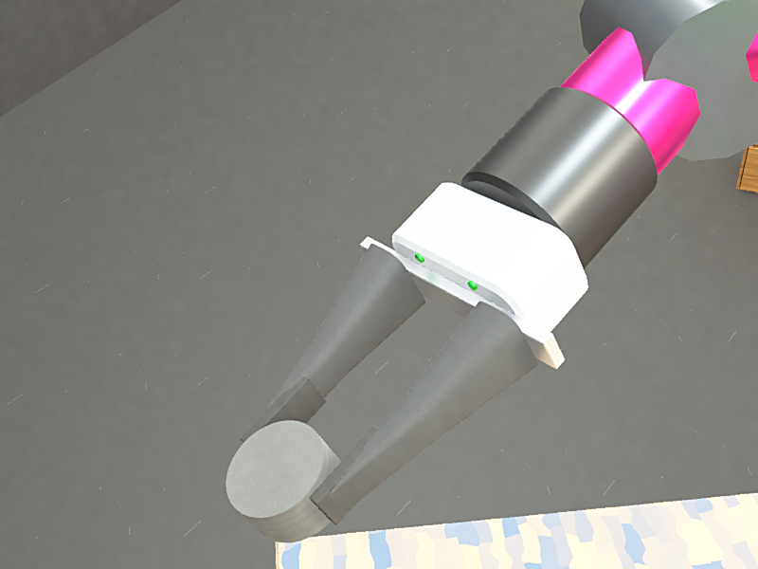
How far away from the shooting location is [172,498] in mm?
1778

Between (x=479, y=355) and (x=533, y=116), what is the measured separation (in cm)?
11.8

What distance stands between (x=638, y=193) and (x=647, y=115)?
0.115 feet

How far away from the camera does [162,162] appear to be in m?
2.69

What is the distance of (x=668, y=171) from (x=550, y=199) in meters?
2.28

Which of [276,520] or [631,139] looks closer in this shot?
[276,520]

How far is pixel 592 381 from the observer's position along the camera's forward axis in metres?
1.99

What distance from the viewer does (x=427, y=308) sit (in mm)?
2178

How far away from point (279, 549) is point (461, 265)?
247 mm

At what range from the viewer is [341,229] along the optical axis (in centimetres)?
242.2

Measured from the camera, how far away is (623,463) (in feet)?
5.96

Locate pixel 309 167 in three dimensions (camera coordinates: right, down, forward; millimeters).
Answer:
(-181, -304, 2654)

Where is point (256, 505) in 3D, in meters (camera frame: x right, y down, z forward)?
(-0.049, 0.089, 0.412)

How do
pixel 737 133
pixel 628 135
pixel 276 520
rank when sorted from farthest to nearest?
pixel 737 133 > pixel 628 135 > pixel 276 520

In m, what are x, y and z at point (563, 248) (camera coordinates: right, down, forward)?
(0.077, -0.015, 0.426)

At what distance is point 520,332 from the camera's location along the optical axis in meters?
0.41

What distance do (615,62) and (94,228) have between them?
214.0cm

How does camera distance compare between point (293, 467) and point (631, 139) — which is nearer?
point (293, 467)

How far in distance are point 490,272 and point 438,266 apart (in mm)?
31

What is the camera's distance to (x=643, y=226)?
7.890 ft

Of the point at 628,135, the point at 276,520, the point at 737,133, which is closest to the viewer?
the point at 276,520

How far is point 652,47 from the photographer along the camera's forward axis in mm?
452
